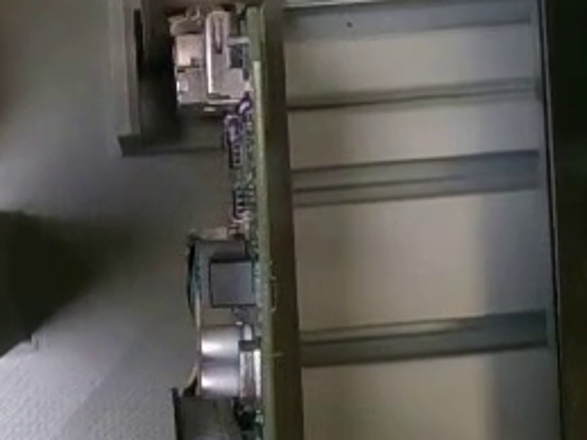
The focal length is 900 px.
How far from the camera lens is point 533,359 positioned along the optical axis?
0.748ft

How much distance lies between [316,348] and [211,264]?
0.076 metres

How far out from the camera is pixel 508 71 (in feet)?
0.752

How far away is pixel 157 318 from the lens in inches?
8.23

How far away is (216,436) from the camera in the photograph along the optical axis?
149 millimetres

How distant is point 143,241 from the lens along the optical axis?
20.9 cm

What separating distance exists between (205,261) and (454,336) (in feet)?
0.307

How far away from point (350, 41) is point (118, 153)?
6.2 centimetres

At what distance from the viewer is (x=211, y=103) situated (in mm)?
153

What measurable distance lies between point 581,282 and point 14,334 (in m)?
0.126

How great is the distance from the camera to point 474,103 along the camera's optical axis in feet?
0.748

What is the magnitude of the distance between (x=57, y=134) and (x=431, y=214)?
92 millimetres

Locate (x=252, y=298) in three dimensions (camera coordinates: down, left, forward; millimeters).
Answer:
(13, 7, 147)

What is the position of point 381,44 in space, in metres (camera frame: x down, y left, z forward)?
(-0.042, -0.021, 0.225)

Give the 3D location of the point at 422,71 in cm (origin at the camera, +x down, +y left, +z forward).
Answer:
(-3.6, -3.0, 22.6)

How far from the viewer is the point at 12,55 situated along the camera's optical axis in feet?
0.677

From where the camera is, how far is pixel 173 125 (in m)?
0.200
